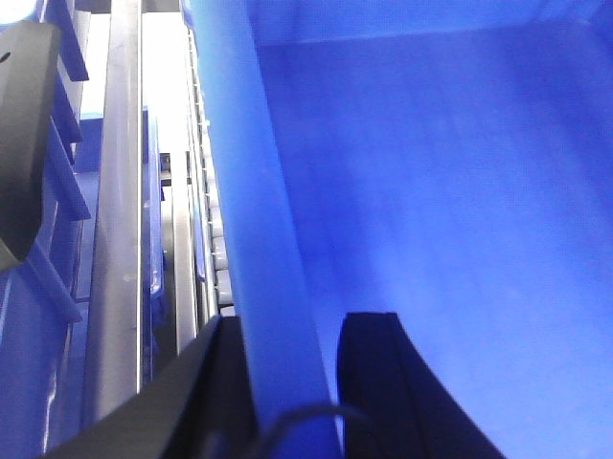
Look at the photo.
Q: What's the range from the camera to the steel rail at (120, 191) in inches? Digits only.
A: 15.0
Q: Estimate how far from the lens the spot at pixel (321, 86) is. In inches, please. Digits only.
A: 12.6
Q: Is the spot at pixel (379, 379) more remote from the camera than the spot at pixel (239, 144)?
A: No
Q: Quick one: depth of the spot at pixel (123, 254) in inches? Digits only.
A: 13.9
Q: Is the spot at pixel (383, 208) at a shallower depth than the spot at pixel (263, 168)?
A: No
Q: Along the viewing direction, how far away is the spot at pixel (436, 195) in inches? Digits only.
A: 11.7
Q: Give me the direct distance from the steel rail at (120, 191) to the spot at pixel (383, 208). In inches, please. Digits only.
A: 8.4
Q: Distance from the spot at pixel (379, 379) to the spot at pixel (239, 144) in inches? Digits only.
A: 2.6
